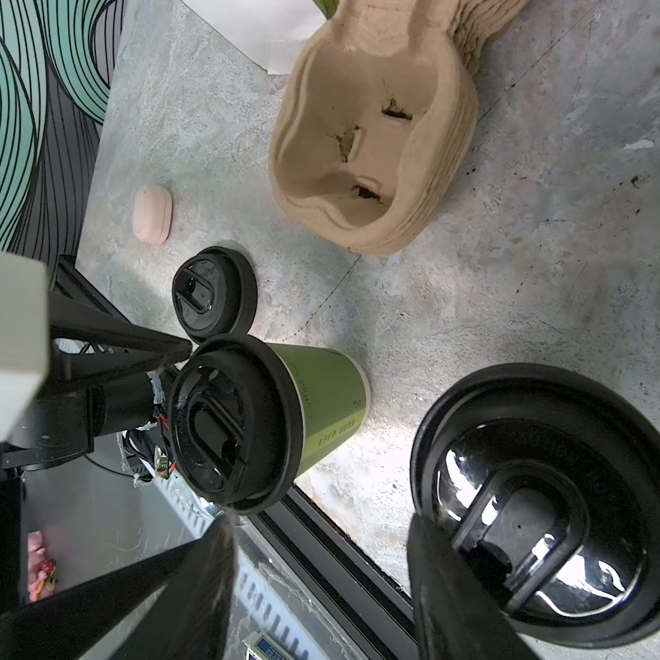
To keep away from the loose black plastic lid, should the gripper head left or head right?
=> Right
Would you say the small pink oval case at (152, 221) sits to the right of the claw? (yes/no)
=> No
